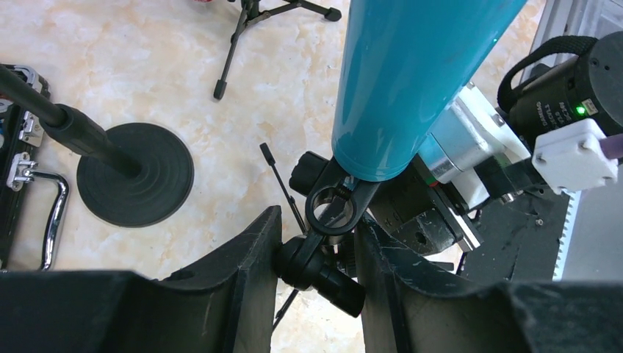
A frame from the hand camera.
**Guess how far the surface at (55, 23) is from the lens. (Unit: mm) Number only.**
352

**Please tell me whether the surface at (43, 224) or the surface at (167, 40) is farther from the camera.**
surface at (167, 40)

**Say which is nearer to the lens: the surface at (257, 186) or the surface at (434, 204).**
surface at (434, 204)

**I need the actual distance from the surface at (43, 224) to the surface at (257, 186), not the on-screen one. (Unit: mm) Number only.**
209

